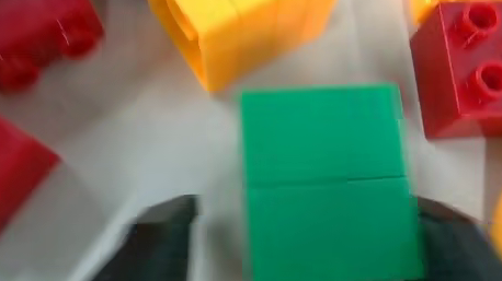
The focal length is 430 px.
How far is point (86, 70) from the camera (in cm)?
11.2
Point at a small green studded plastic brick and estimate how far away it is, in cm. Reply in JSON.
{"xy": [332, 205], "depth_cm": 8.2}
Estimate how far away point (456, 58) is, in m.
0.10
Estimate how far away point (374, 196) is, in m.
0.08
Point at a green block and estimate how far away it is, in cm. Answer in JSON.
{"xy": [317, 133], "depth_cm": 8.7}
